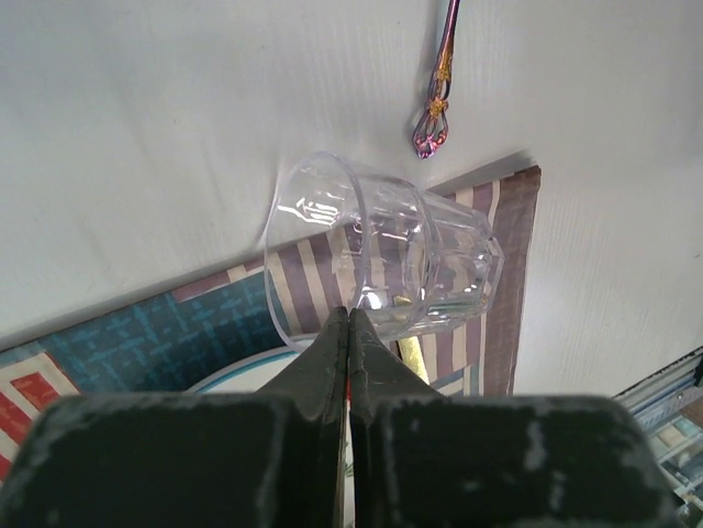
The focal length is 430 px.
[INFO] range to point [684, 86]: 29.1 cm
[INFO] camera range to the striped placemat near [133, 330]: 20.2 cm
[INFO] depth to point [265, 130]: 18.8 cm
